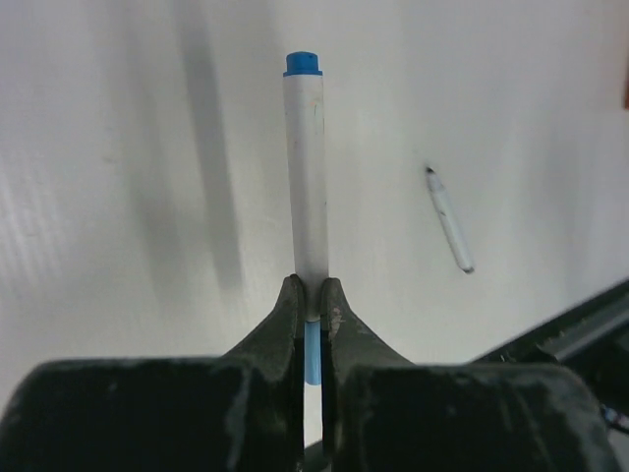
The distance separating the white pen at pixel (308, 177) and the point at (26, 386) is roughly 10.0 centimeters.
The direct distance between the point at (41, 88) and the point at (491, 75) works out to 25.0 centimeters.
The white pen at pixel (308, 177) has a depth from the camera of 12.5 centimeters.
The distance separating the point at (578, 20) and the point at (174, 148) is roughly 30.8 centimeters.
